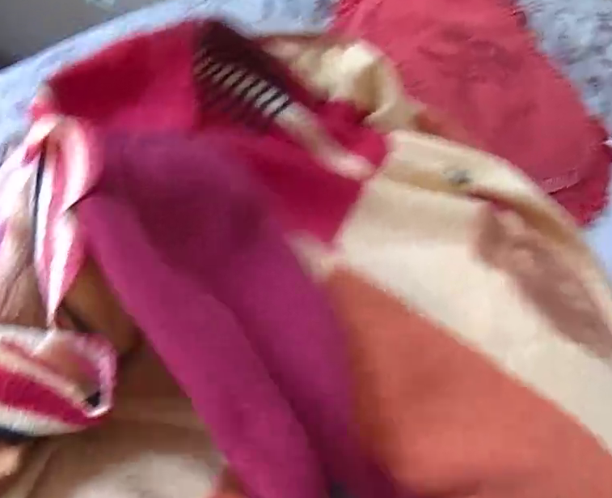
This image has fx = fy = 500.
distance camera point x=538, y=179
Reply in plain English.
The distance between the camera and point x=538, y=179 comes out to 570 millimetres.
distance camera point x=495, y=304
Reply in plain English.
The distance between the camera and point x=495, y=304 comes out to 254 millimetres.
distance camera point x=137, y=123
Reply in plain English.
The distance between the camera and point x=137, y=123 comes out to 201 millimetres.
